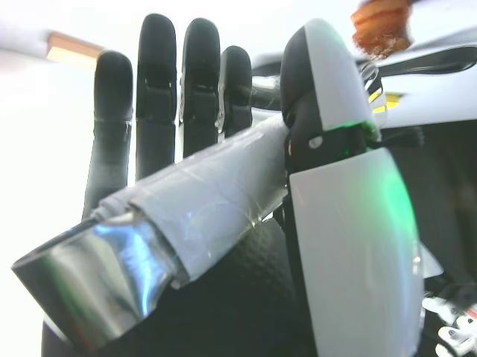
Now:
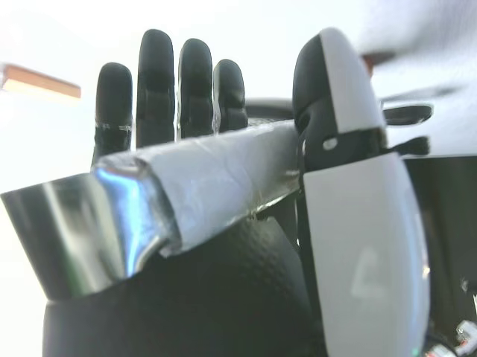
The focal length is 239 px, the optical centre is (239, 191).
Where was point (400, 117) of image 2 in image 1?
[444, 63]
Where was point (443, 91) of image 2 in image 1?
out of view
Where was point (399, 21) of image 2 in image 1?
out of view
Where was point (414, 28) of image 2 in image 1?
out of view
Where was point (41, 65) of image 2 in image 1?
[80, 31]
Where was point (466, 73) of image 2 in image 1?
out of view
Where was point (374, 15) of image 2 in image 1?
out of view
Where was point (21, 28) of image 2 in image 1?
out of view
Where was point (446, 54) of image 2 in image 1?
out of view
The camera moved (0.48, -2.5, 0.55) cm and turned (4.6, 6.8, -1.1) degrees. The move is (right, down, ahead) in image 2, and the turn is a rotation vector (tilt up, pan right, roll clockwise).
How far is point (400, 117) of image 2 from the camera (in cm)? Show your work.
Match in image 1: (444, 63)
Lens distortion: too large to triangulate
Depth by eye ≈ 24.5 cm
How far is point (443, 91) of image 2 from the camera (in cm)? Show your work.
Match in image 1: out of view, so can't triangulate
Depth by eye ≈ 22.4 cm
